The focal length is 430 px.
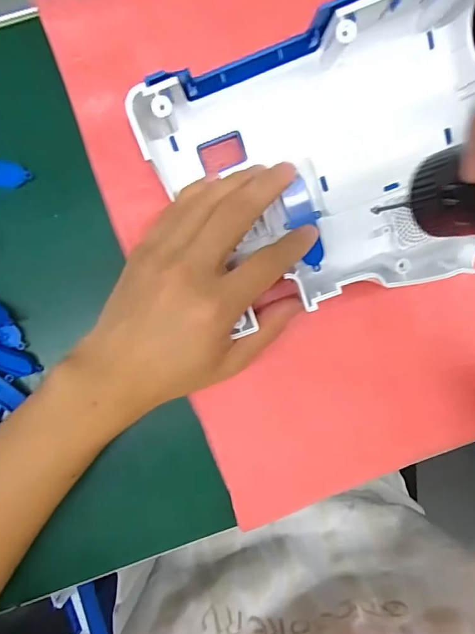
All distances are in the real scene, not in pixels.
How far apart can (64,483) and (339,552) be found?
0.769 feet

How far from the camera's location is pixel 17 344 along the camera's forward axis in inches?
10.84

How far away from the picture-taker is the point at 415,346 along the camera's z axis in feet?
0.96

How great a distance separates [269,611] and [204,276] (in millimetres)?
242

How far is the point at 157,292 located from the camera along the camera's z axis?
0.745 ft

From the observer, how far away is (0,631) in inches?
25.98

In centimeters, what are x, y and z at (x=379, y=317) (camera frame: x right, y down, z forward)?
(9.6, 0.4, 29.0)

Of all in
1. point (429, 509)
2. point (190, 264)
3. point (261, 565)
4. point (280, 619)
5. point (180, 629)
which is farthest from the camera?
point (429, 509)

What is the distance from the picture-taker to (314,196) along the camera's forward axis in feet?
0.87

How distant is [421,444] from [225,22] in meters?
0.30

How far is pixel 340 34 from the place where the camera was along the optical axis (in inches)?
8.63

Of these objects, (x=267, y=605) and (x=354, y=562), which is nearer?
(x=267, y=605)

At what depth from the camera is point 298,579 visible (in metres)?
0.31

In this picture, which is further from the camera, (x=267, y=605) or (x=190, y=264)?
(x=267, y=605)

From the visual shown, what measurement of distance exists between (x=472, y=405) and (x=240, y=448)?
16.3 centimetres

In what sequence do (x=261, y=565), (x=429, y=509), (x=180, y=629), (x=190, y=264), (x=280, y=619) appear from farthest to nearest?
(x=429, y=509), (x=261, y=565), (x=280, y=619), (x=180, y=629), (x=190, y=264)

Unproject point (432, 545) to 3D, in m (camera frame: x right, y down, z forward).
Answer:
(0.158, 0.187, 0.324)

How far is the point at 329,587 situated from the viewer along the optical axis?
1.012 ft

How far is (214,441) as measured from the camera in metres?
0.28

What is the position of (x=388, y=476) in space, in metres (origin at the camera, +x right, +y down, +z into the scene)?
(0.163, 0.176, 0.443)

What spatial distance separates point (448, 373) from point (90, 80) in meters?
0.29

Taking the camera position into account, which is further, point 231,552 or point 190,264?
point 231,552

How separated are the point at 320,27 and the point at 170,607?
353 mm
